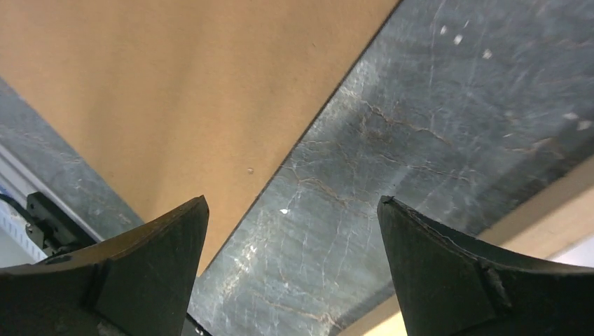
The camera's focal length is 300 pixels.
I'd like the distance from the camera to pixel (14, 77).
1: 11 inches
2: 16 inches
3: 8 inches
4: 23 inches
1
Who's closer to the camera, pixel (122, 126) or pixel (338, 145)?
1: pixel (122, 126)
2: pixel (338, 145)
2
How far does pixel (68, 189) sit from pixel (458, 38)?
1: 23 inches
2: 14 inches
2
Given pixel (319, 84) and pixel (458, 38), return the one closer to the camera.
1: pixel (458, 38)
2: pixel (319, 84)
1
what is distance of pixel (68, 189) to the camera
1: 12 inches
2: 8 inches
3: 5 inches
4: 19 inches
1
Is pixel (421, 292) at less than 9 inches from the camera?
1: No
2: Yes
2
